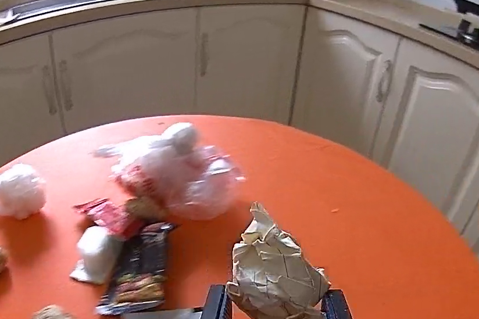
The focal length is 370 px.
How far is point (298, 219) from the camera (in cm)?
34.8
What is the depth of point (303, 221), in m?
0.35
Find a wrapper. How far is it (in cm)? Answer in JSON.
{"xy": [274, 285], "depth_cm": 11.1}
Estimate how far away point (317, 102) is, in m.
1.36
